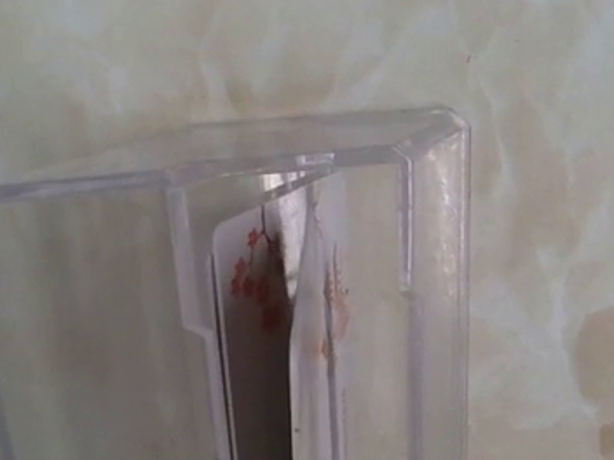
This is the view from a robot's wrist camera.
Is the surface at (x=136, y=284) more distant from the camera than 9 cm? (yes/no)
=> yes
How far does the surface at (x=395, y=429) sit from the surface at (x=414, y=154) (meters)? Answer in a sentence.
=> The actual distance between the surface at (x=414, y=154) and the surface at (x=395, y=429) is close to 0.068 m.
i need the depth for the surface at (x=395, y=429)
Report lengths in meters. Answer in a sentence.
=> The z-distance from the camera to the surface at (x=395, y=429) is 0.169 m.
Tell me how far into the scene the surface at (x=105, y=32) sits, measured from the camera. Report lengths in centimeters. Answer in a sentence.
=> The surface at (x=105, y=32) appears at a camera distance of 14.9 cm.
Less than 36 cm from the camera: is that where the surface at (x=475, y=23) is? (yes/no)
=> yes
